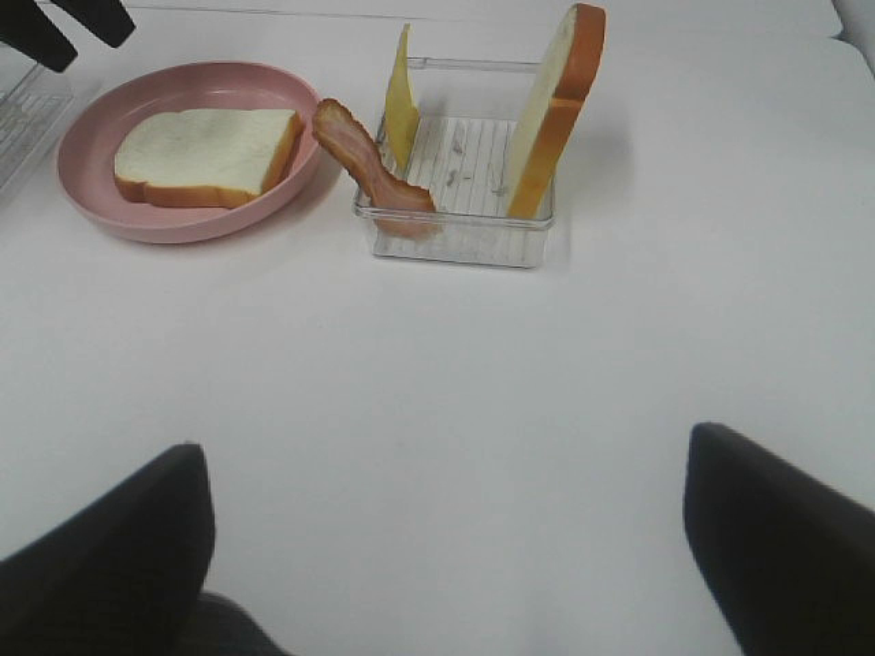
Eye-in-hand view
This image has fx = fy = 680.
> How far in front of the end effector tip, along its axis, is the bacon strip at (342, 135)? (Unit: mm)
Around 349 mm to go.
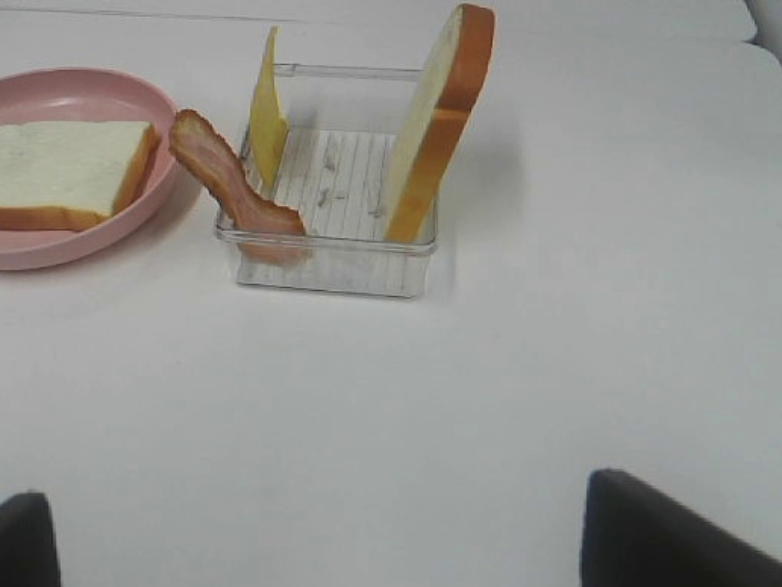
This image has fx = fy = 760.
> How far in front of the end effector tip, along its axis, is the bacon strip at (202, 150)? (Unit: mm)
Around 349 mm to go.
